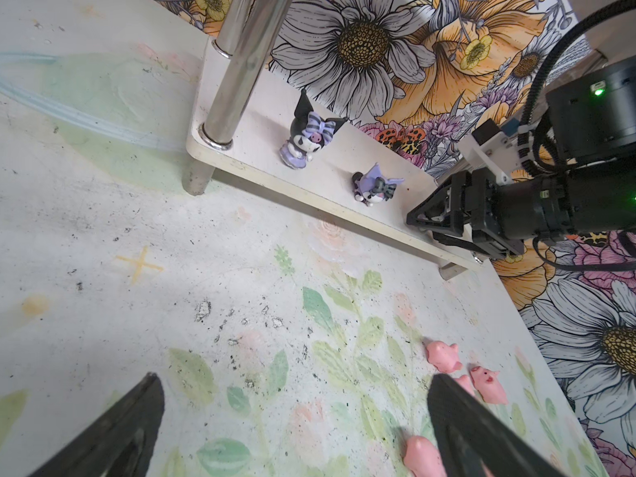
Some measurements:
Question: State the gripper-frame displacement from the fingertips to the pink pig at (421, 460). (Unit: cm) A rough figure will do. Format: JSON Count left and down and forward as positive.
Answer: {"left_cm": -11, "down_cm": 19, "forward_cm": 7}

